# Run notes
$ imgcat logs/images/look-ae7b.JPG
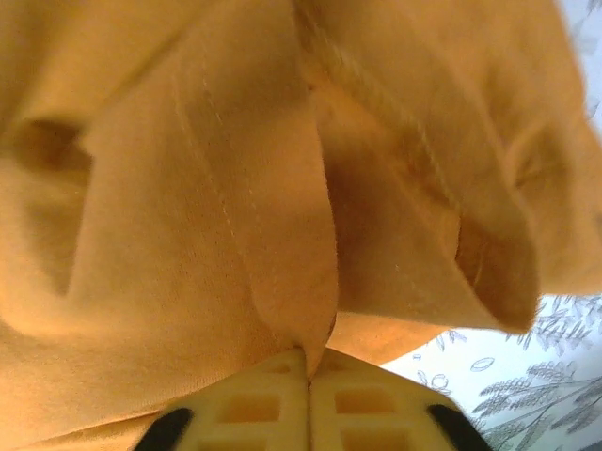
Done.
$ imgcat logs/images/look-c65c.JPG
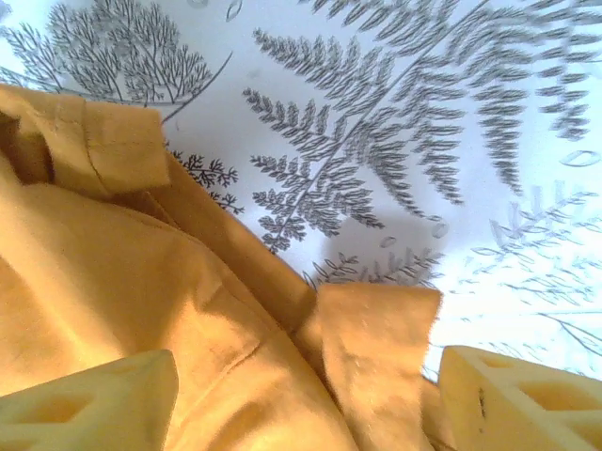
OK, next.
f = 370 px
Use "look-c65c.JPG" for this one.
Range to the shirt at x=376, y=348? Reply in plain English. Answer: 105mm or so.
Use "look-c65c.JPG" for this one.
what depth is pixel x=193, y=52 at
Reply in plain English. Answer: Depth: 117mm.
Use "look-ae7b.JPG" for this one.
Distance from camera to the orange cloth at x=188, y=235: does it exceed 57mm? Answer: yes
